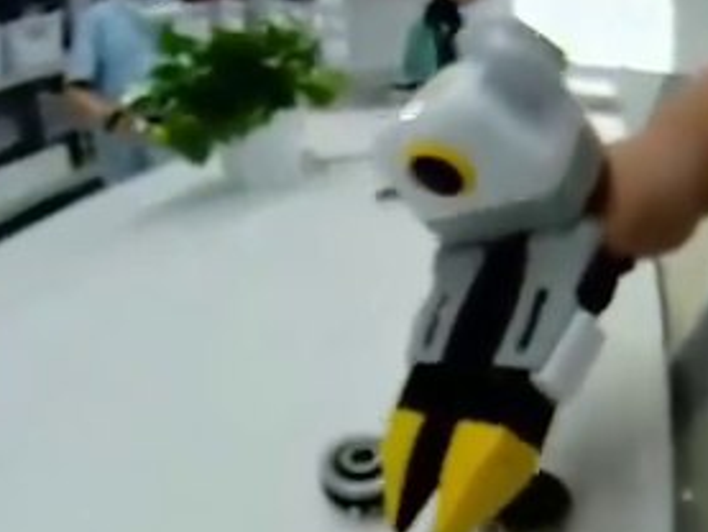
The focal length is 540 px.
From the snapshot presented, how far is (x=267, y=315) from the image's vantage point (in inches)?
17.50

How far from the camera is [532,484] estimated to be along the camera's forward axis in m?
0.213

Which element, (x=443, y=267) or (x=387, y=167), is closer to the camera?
(x=387, y=167)

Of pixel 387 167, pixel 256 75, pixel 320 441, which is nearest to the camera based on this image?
pixel 387 167

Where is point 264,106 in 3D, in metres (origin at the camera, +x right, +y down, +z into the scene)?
(-0.142, -0.261, 0.842)

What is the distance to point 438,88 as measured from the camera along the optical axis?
19.7 centimetres

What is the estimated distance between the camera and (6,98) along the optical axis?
7.694ft

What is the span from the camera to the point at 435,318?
23.3 centimetres

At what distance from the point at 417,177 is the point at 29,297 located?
60.4 cm

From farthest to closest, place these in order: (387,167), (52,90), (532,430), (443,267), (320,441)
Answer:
(52,90), (320,441), (443,267), (387,167), (532,430)

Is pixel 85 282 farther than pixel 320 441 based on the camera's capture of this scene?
Yes

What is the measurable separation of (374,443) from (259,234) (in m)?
0.451

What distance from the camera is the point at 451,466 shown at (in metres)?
0.177

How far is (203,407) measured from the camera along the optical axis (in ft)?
1.086

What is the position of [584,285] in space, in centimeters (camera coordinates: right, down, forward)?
(8.0, 0.4, 18.0)

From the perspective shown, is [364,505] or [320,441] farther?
[320,441]

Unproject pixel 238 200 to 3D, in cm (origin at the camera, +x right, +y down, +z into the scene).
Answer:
(-18.3, -11.0, 86.2)

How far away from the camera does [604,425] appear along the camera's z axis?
26.9 cm

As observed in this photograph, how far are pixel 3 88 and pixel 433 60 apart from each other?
5.800 feet

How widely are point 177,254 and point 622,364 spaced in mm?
513

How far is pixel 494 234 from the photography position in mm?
223

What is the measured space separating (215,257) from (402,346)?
311 mm

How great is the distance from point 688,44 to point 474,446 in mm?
4942
